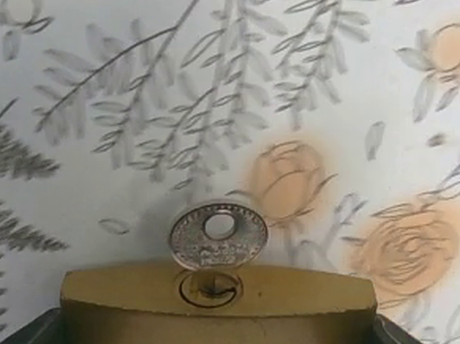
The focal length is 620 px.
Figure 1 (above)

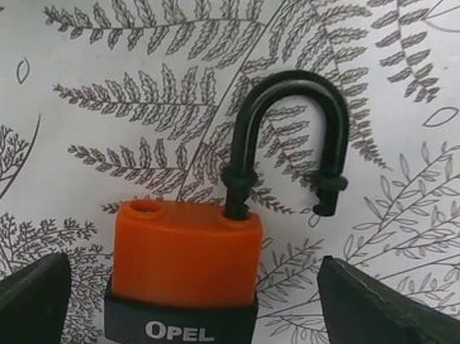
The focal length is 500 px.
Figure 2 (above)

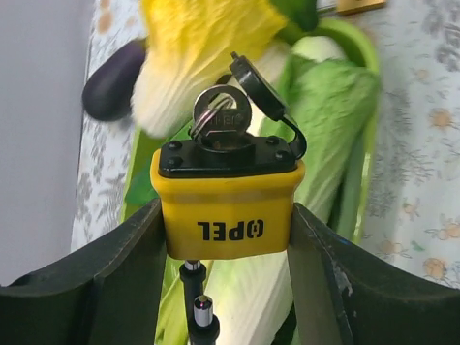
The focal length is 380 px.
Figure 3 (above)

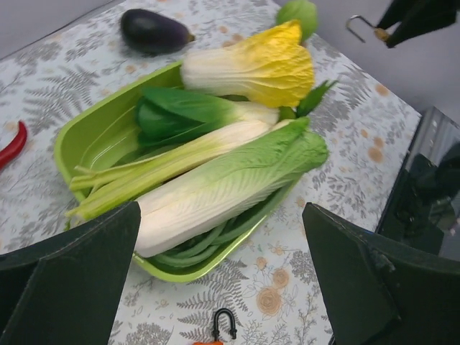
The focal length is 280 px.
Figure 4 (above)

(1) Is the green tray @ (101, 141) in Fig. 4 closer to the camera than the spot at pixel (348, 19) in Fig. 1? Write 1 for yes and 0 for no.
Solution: 0
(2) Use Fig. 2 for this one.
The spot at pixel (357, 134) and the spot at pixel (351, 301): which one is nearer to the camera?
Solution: the spot at pixel (351, 301)
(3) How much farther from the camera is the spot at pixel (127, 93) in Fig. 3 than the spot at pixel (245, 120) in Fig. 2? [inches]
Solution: 16.0 inches
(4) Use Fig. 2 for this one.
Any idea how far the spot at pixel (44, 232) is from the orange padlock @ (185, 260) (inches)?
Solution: 2.0 inches
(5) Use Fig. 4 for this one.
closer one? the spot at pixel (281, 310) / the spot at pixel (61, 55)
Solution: the spot at pixel (281, 310)
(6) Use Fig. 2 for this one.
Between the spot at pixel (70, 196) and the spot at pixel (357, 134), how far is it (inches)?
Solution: 3.4 inches
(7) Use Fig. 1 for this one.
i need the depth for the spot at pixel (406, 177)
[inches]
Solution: 5.7 inches
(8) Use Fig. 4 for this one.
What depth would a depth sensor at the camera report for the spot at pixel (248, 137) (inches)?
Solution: 16.3 inches
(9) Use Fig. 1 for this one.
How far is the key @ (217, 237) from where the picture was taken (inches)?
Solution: 5.3 inches
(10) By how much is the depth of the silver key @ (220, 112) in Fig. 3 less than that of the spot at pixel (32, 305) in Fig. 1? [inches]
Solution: 1.0 inches
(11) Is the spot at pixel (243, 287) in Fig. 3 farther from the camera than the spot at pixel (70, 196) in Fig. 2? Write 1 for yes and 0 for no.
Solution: 1
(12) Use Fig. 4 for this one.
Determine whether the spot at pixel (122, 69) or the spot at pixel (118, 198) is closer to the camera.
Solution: the spot at pixel (118, 198)
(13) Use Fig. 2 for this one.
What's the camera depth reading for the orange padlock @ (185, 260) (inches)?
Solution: 5.3 inches
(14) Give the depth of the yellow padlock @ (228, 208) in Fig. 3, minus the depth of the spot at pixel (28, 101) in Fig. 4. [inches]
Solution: -13.3 inches
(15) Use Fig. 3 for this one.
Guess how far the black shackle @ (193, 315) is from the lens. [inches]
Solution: 5.8 inches
